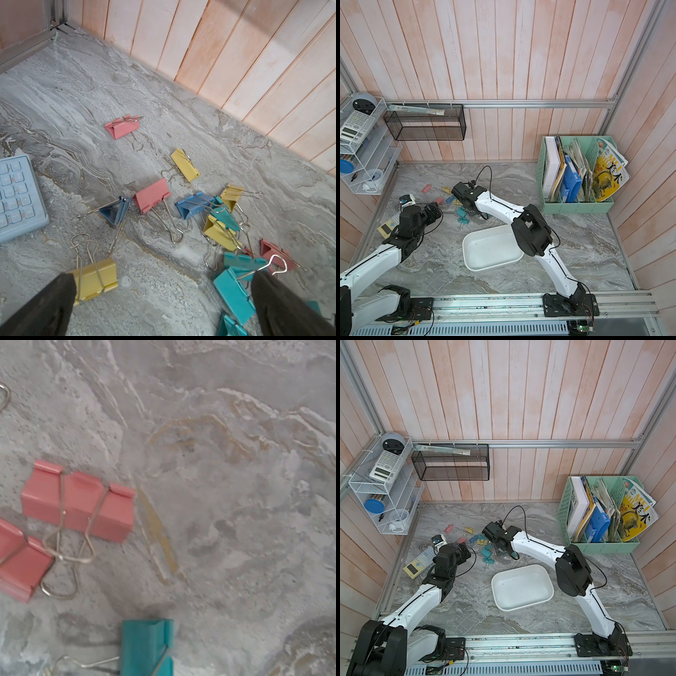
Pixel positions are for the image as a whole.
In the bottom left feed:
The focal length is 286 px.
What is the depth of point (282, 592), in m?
0.174
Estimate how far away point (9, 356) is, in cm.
14.3
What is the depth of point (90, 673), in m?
0.147
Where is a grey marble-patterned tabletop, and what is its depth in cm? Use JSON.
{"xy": [292, 494], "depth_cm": 17.8}
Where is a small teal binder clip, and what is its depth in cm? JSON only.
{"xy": [148, 663], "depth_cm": 13.8}
